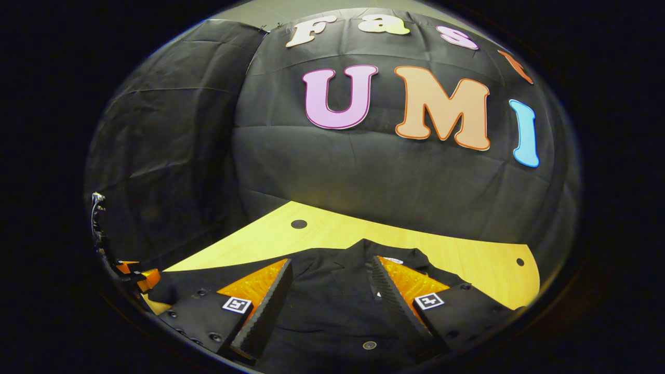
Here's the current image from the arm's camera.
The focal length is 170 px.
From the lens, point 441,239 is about 0.49m away.
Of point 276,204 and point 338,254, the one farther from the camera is point 276,204.
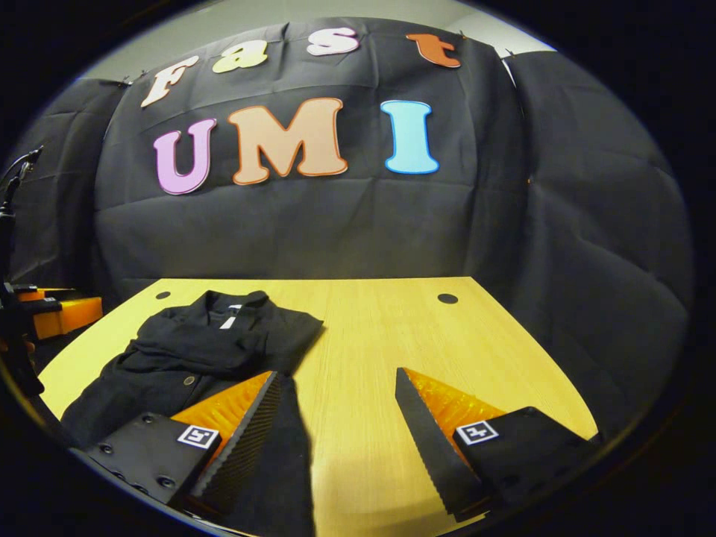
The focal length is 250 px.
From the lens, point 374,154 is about 0.68m away.
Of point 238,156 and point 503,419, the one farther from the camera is point 238,156.
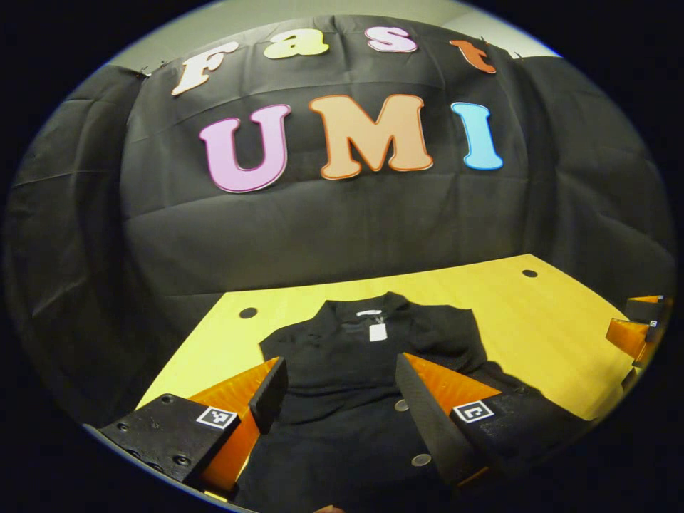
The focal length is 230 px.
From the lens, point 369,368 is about 0.32m away.
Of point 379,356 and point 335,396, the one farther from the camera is point 379,356.
